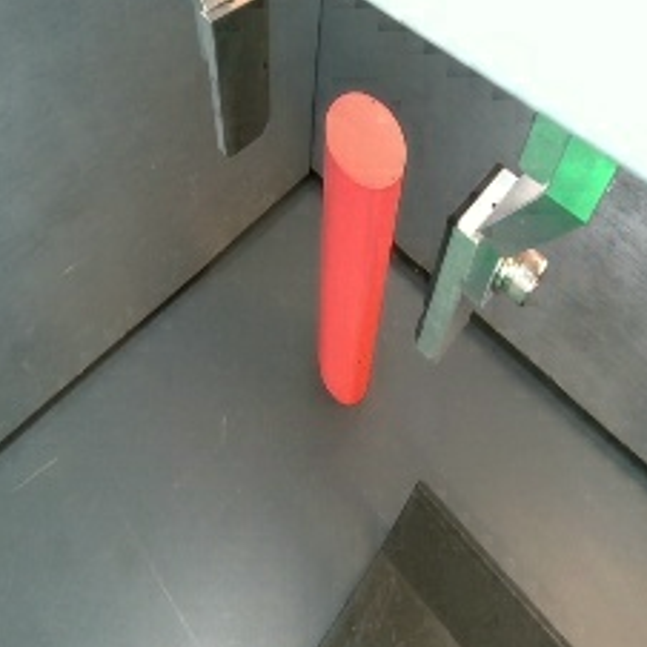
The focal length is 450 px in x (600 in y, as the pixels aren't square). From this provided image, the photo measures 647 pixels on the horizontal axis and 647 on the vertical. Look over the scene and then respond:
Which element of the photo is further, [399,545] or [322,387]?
[322,387]

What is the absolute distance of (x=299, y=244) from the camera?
37.9 centimetres

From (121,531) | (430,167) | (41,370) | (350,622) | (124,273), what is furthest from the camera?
(430,167)

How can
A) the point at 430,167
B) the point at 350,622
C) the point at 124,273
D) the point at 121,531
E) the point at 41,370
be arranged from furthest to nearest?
1. the point at 430,167
2. the point at 124,273
3. the point at 41,370
4. the point at 121,531
5. the point at 350,622

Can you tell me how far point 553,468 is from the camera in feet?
0.989

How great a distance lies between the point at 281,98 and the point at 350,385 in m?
0.204

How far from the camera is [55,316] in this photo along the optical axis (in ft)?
0.981

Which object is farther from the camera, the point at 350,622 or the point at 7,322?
the point at 7,322

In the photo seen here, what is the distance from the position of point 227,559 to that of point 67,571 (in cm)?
9.6

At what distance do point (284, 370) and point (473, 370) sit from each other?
137mm

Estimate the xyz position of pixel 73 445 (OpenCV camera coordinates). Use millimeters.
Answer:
(-169, 62, 295)

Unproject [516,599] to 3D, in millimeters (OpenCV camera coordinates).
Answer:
(97, 105, 232)

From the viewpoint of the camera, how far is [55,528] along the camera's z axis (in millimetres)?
271

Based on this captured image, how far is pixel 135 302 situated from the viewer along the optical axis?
32.9cm

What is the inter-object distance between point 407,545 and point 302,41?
1.048 ft

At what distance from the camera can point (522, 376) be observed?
1.086 ft

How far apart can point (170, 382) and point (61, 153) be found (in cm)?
14.0

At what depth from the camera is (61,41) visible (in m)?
0.289

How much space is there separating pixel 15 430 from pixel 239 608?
18.0 centimetres

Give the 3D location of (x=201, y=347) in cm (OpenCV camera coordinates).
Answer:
(-9.1, 1.4, 33.2)

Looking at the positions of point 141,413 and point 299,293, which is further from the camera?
point 299,293

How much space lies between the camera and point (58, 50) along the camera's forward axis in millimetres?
289

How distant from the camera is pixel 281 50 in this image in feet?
1.252
